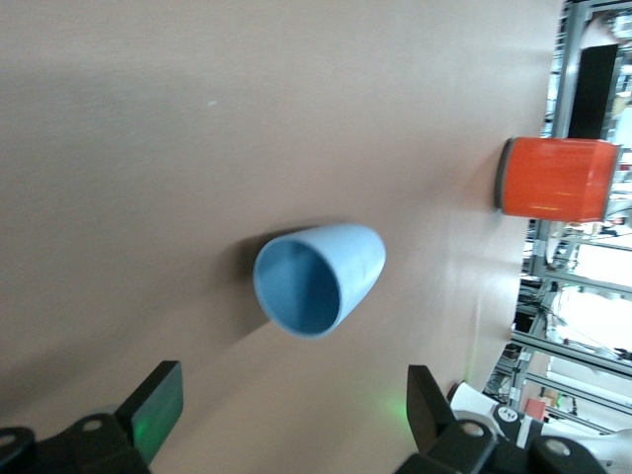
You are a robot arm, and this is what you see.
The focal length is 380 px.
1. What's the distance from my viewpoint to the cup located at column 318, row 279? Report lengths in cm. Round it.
33 centimetres.
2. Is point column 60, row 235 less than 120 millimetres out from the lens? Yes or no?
No.
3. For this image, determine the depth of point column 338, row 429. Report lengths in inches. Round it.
18 inches.
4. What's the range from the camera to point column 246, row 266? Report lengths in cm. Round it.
29 centimetres.
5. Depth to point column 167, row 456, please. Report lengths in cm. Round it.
26 centimetres.
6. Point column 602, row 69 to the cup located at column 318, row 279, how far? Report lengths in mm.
1739 millimetres.
